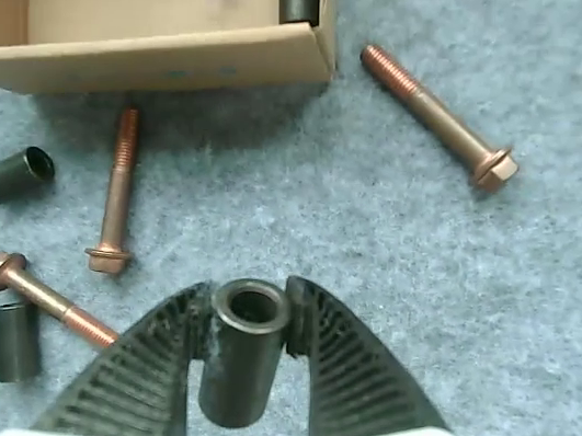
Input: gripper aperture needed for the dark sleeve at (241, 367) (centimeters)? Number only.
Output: 1.7
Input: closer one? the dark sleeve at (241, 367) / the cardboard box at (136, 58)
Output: dark sleeve
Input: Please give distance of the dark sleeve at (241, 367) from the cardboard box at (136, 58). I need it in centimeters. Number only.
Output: 11.9
